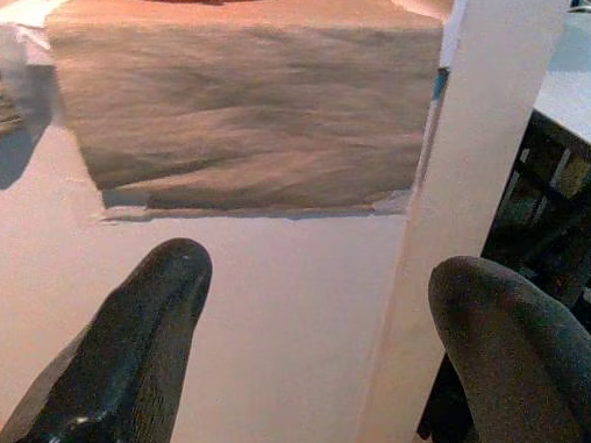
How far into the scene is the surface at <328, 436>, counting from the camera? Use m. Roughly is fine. 0.76 m from the camera.
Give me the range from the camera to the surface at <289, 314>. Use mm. 582 mm.
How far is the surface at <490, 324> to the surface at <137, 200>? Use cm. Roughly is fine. roughly 43 cm
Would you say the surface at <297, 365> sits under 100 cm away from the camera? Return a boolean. true
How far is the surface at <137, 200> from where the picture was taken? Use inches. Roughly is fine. It's about 18 in away.
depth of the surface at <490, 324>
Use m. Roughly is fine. Around 0.08 m.
